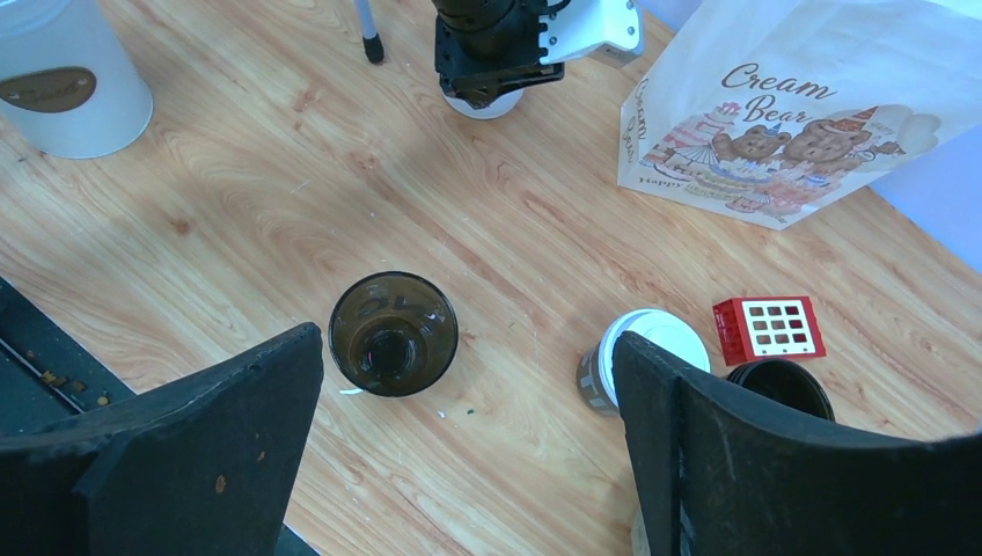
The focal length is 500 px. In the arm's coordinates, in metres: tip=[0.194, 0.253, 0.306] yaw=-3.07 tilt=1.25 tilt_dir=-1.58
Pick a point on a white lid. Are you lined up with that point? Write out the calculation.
White lid: pixel (652, 323)
Where the gripper would land if lowered straight down: (402, 419)
Offset right in the picture ≈ 0.180 m
Offset up in the picture ≈ 0.064 m
Picture right, in the arm's axes = (cos(yaw), sin(yaw)) = (cos(-3.07), sin(-3.07)) = (-0.997, -0.072)
Picture up, in the arm's axes = (-sin(yaw), cos(yaw)) = (0.072, -0.997)
Move = offset right × picture right + offset up × picture up = 0.180 × (-0.997, -0.072) + 0.064 × (0.072, -0.997) = (-0.175, -0.077) m
New position = tip + move = (0.194, 0.253) + (-0.175, -0.077) = (0.019, 0.176) m
Length of the move = √((-0.175)² + (-0.077)²) = 0.191 m
Lined up (within 0.02 m)? 0.191 ≥ 0.02, so no
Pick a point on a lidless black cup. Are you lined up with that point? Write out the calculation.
Lidless black cup: pixel (394, 333)
Where the gripper would land if lowered straight down: (402, 419)
Offset right in the picture ≈ -0.011 m
Offset up in the picture ≈ 0.071 m
Picture right, in the arm's axes = (cos(yaw), sin(yaw)) = (cos(-3.07), sin(-3.07)) = (-0.997, -0.072)
Picture up, in the arm's axes = (-sin(yaw), cos(yaw)) = (0.072, -0.997)
Move = offset right × picture right + offset up × picture up = -0.011 × (-0.997, -0.072) + 0.071 × (0.072, -0.997) = (0.016, -0.070) m
New position = tip + move = (0.194, 0.253) + (0.016, -0.070) = (0.210, 0.183) m
Length of the move = √(0.016² + (-0.070)²) = 0.072 m
Lined up (within 0.02 m)? 0.072 ≥ 0.02, so no
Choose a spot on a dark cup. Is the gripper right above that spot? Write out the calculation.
Dark cup: pixel (778, 379)
Where the gripper would land if lowered straight down: (402, 419)
Offset right in the picture ≈ 0.295 m
Offset up in the picture ≈ 0.026 m
Picture right, in the arm's axes = (cos(yaw), sin(yaw)) = (cos(-3.07), sin(-3.07)) = (-0.997, -0.072)
Picture up, in the arm's axes = (-sin(yaw), cos(yaw)) = (0.072, -0.997)
Move = offset right × picture right + offset up × picture up = 0.295 × (-0.997, -0.072) + 0.026 × (0.072, -0.997) = (-0.292, -0.047) m
New position = tip + move = (0.194, 0.253) + (-0.292, -0.047) = (-0.098, 0.206) m
Length of the move = √((-0.292)² + (-0.047)²) = 0.296 m
Lined up (within 0.02 m)? 0.296 ≥ 0.02, so no
